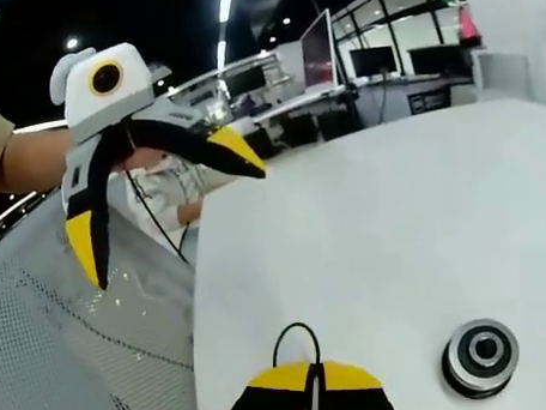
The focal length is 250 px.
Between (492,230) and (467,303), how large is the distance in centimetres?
9.0

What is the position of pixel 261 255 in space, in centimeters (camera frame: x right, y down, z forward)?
(-1.2, 5.2, 25.8)

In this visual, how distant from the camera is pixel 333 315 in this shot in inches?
6.26

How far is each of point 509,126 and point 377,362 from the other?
586mm

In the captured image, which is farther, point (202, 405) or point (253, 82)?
point (253, 82)

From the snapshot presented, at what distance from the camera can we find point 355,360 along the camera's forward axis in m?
0.12

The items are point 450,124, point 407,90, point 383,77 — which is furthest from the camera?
point 383,77

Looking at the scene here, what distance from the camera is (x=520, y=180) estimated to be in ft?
0.65

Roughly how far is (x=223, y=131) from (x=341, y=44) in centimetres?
477.0

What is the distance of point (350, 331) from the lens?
14.2cm

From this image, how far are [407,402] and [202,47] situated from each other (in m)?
4.53

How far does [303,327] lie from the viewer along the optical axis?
0.16m

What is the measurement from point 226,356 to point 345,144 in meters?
0.47

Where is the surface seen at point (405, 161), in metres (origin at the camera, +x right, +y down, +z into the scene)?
(0.198, -0.072, 0.345)

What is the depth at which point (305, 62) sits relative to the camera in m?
0.81

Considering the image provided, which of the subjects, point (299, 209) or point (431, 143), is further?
point (431, 143)

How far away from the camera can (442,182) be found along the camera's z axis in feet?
0.84

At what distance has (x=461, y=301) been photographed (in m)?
0.12

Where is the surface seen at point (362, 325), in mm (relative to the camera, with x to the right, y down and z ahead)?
(56, 77, 143)

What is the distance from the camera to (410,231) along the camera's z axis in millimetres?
205

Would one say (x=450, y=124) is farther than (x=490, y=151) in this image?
Yes

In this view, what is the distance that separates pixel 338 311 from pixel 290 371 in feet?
0.29

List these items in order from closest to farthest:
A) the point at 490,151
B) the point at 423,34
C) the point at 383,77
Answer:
1. the point at 490,151
2. the point at 383,77
3. the point at 423,34
